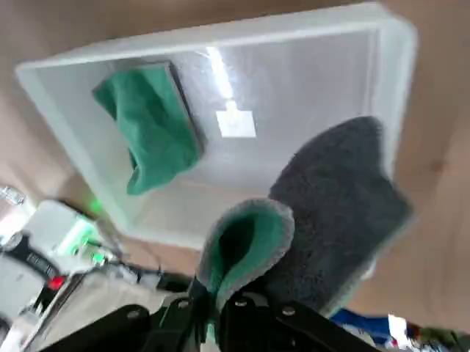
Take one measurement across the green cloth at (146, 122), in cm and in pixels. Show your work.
True size ~ 13.5 cm
Edges: (128, 69), (167, 182)
Apparent size = sqrt((167 - 128)**2 + (182 - 69)**2) = 120 px
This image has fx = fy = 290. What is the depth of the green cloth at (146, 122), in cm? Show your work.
Depth = focal length * true size / apparent size = 290 * 13.5 / 120 = 32.6 cm
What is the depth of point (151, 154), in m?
0.325
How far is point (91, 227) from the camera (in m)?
0.625
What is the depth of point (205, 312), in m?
0.122
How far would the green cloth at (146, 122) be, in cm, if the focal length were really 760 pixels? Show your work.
Depth = focal length * true size / apparent size = 760 * 13.5 / 120 = 85.5 cm
